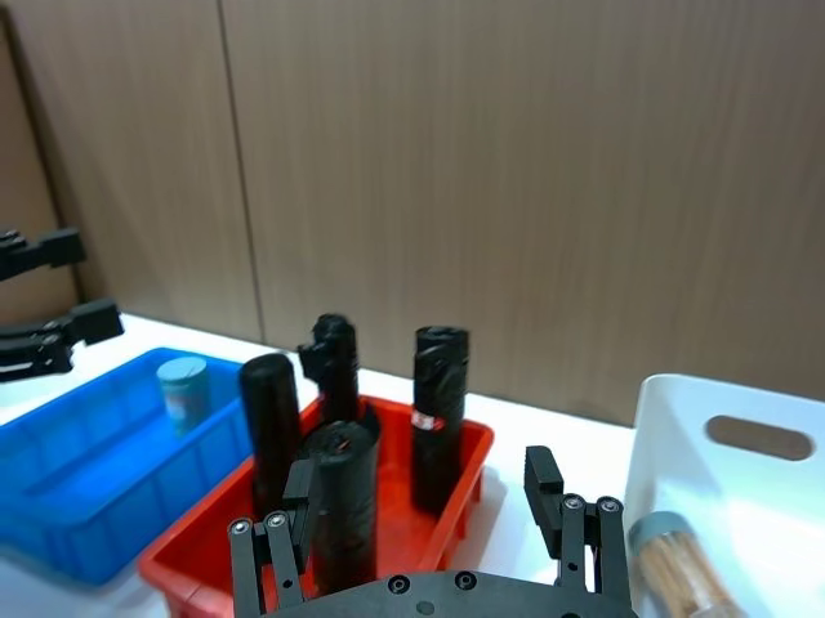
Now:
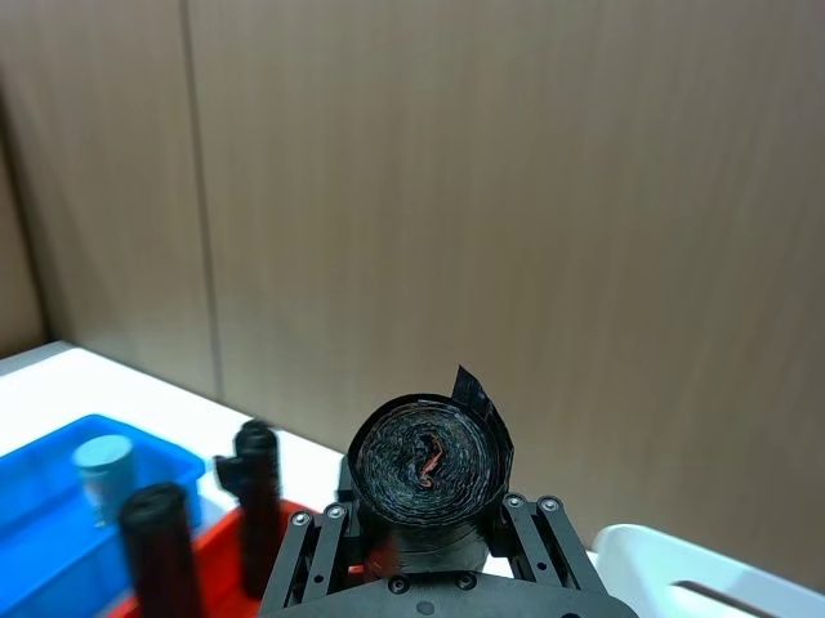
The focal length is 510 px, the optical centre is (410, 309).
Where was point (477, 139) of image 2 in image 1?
[503, 56]
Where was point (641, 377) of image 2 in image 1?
[662, 256]
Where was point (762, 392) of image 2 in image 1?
[770, 252]
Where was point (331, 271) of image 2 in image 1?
[370, 199]
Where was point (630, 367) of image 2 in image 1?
[653, 248]
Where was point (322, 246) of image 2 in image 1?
[361, 176]
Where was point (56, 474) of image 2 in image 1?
[135, 398]
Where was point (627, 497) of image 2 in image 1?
[656, 371]
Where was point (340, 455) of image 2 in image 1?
[385, 376]
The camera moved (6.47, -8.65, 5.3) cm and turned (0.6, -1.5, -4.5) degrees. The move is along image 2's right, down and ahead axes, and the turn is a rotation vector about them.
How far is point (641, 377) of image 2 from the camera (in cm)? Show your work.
In image 1: (662, 256)
Lens distortion: small
Without the rotation = (662, 256) rotated by (-0.6, 1.5, 4.5) degrees = (682, 281)
Shift in y = 281 - 377 = -96 px
Pixels from centre = 281 - 309 = -28 px
Depth = (focal length × move down - pixels from centre × move ahead) / shift = (510 × (-8.65) - (-28) × 5.3) / (-96) = (-4411.5 - (-148.4)) / (-96) = -4263.1 / (-96) = 44.4 cm
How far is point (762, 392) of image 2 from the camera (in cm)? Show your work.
In image 1: (770, 252)
Lens distortion: small
Without the rotation = (770, 252) rotated by (-0.6, 1.5, 4.5) degrees = (793, 286)
Shift in y = 286 - 392 = -106 px
Pixels from centre = 286 - 309 = -23 px
Depth = (focal length × move down - pixels from centre × move ahead) / shift = (510 × (-8.65) - (-23) × 5.3) / (-106) = (-4411.5 - (-121.9)) / (-106) = -4289.6 / (-106) = 40.5 cm
